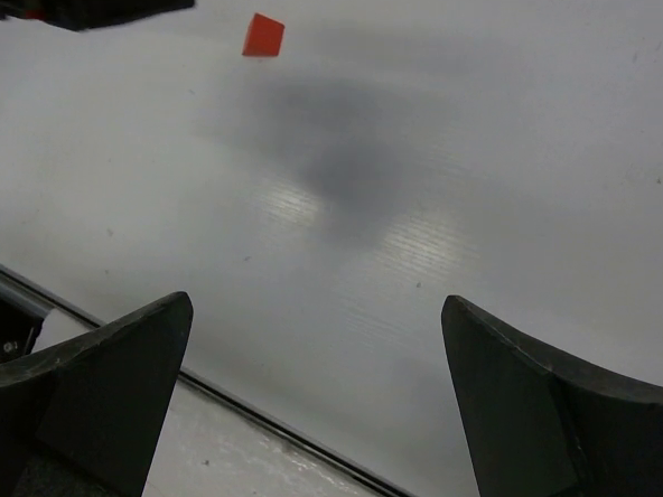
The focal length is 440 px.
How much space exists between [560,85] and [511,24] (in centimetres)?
6.0

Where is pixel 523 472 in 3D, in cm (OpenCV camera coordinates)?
(3.8, 4.4, 8.6)

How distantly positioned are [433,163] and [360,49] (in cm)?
11.8

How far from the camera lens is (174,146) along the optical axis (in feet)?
1.370

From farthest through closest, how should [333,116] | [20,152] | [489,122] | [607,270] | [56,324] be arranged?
1. [20,152]
2. [56,324]
3. [333,116]
4. [489,122]
5. [607,270]

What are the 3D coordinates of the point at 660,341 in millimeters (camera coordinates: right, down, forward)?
(194, 55, 256)

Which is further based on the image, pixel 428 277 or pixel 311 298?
pixel 311 298

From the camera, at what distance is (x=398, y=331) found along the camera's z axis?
0.315 meters

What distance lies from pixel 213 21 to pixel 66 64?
0.202 meters

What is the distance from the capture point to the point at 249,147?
38.5 cm

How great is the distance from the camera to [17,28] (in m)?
0.539

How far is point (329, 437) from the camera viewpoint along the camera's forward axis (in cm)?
32.5

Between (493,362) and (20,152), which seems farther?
(20,152)

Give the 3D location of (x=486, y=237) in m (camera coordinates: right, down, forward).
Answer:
(0.106, -0.007, 0.301)

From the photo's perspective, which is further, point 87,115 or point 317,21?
point 87,115

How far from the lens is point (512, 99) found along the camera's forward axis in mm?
306

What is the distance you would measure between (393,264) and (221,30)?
28.1cm

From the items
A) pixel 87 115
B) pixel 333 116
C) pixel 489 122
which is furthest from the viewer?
pixel 87 115

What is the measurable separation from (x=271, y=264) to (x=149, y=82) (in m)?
0.240

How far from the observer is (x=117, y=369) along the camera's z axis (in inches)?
3.95

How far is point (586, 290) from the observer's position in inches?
10.79

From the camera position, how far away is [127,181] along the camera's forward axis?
0.435 metres

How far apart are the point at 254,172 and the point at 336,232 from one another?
9.4 centimetres
